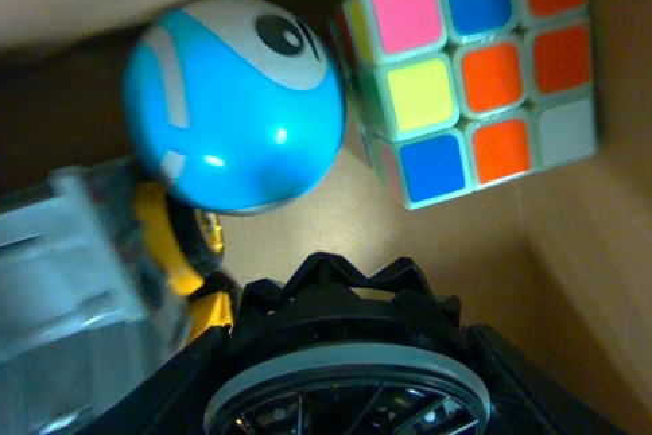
**In standard pixel coordinates, does the puzzle cube at (425, 160) have a larger x-coordinate than the blue ball?**
yes

**When the puzzle cube at (425, 160) and the blue ball are slid together sideways, which edge of the puzzle cube at (425, 160) makes contact, right or left?**
left

